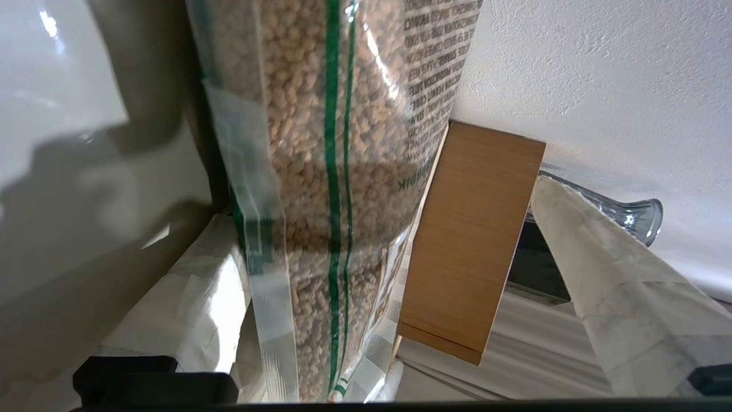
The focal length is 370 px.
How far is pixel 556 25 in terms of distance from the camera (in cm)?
34.2

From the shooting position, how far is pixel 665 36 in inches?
11.88

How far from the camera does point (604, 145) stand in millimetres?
519

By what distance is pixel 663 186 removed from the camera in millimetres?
548
